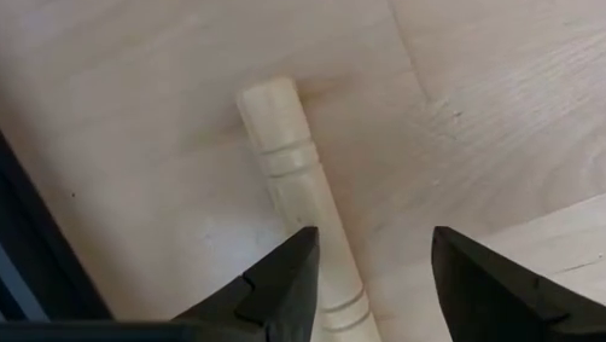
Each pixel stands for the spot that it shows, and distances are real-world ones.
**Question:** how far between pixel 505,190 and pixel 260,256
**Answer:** 88 mm

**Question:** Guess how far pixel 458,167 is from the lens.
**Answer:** 125 mm

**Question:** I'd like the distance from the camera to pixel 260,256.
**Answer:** 140 mm

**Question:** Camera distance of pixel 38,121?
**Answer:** 138 mm

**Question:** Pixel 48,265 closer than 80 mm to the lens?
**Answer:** no

